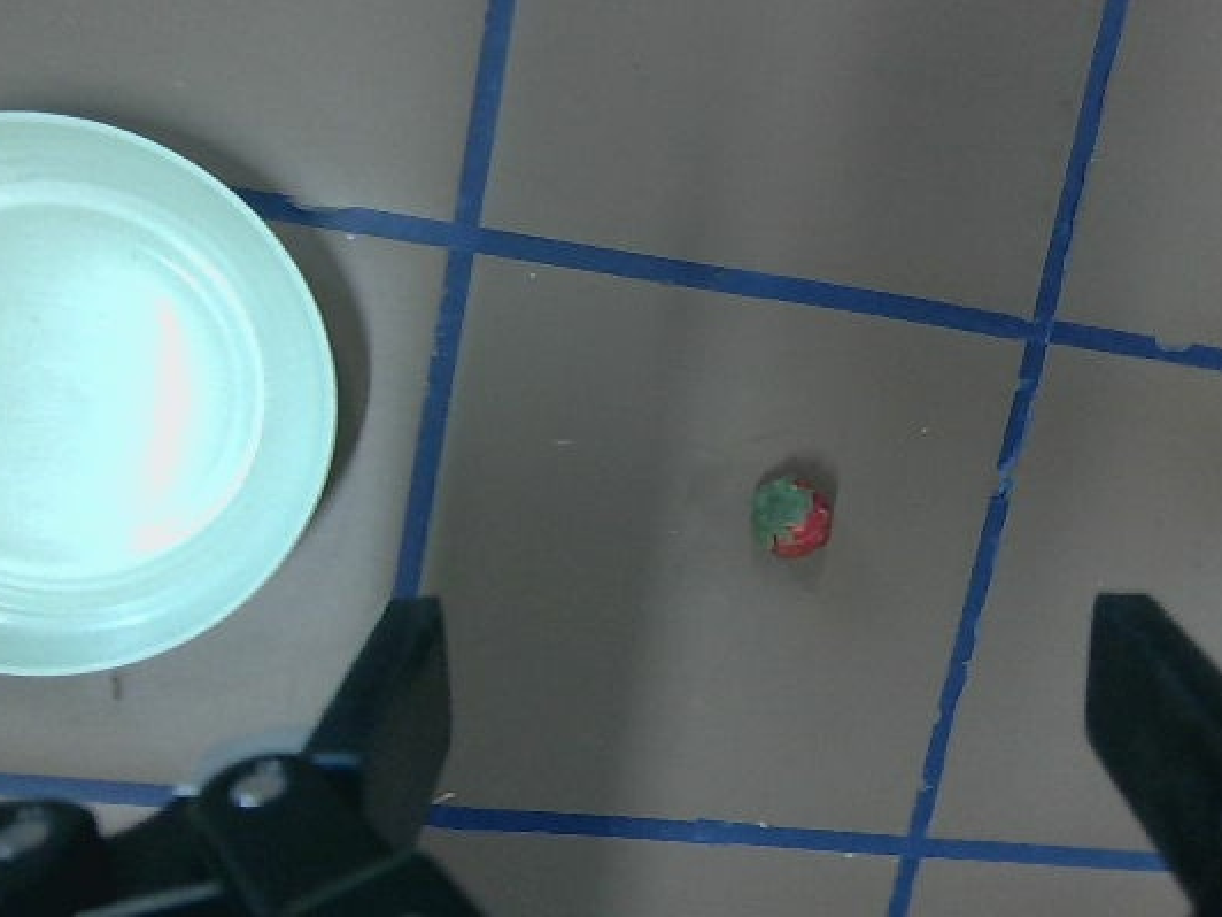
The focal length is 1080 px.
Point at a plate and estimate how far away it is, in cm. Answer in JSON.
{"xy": [134, 382], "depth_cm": 35.3}
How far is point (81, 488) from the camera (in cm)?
35.8
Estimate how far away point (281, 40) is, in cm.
33.2
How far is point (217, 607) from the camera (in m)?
0.370
